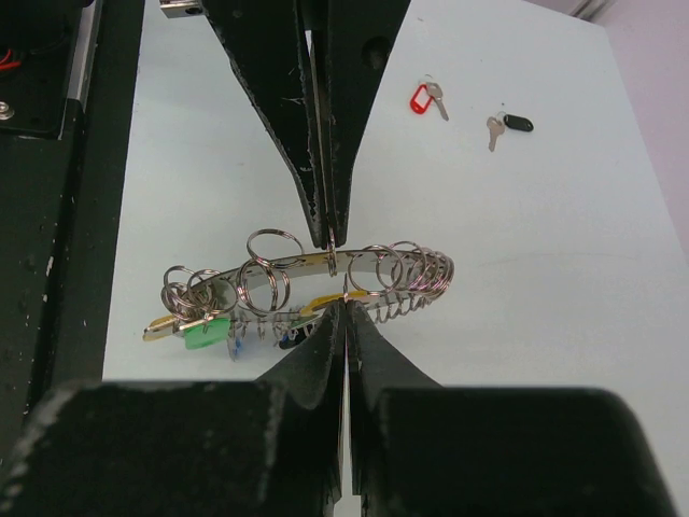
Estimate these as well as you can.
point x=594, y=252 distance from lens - 52.5 centimetres
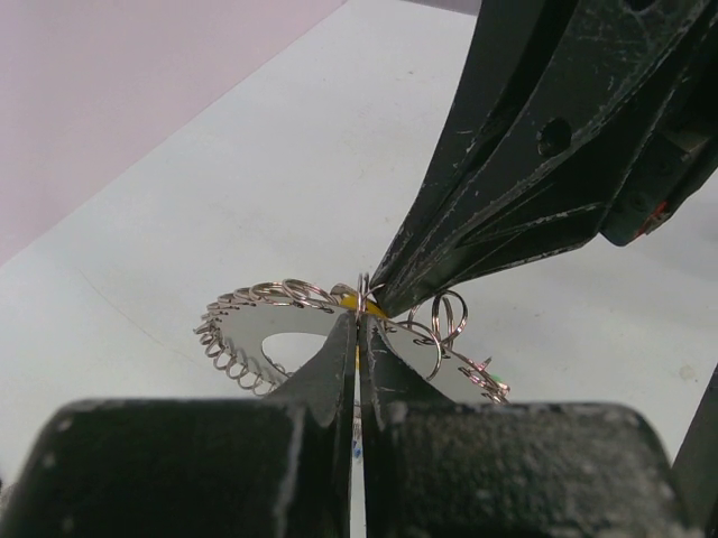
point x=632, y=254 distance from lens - 41.9 centimetres
